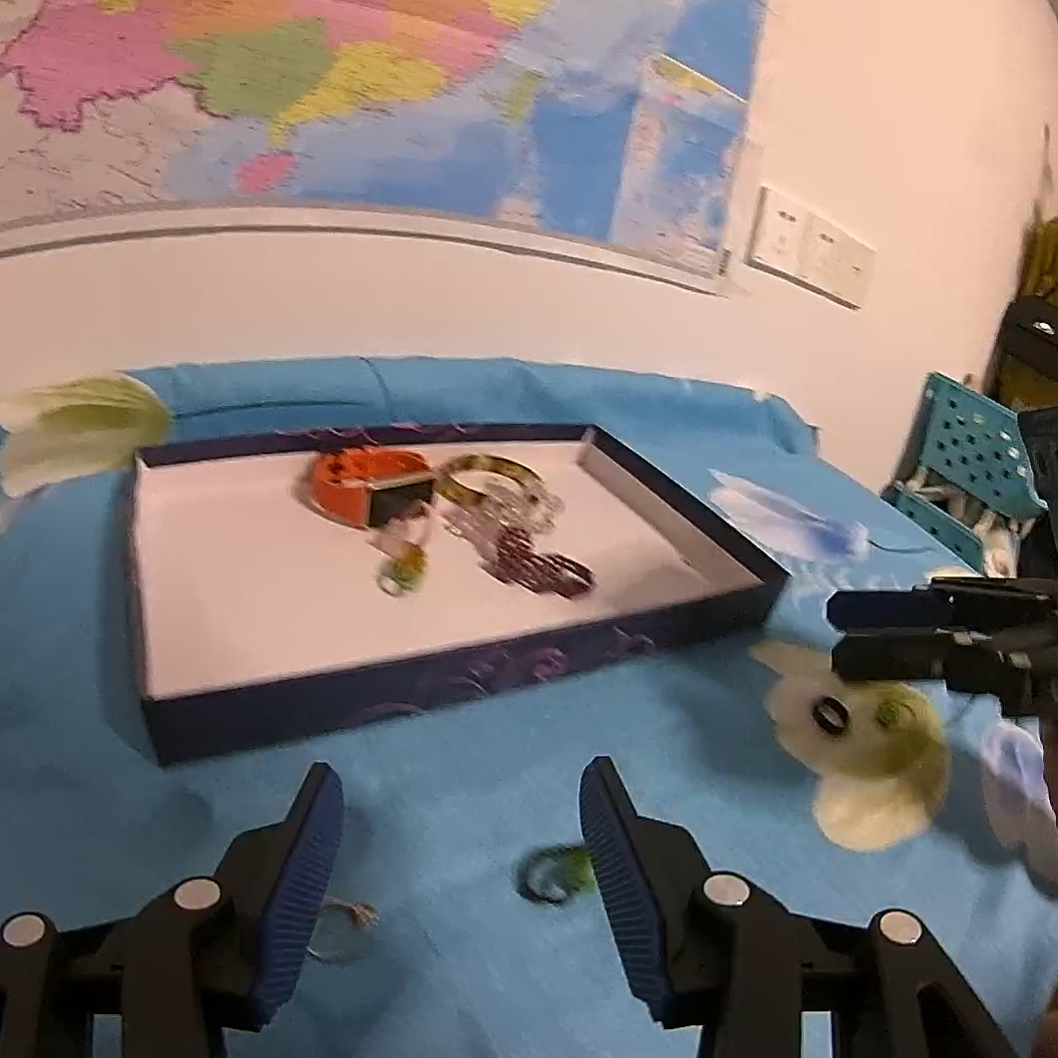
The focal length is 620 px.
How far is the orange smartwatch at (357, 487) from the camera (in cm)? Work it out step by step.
Real size ≈ 6.4 cm
Edge pixels: (310, 487), (435, 487)
Size in the image = 435 − 310 = 125 px
Depth = focal length × real size / size in the image = 620 × 6.4 / 125 = 31.7 cm
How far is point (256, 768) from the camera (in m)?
0.184
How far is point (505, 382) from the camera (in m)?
0.446
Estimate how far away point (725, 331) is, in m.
0.530
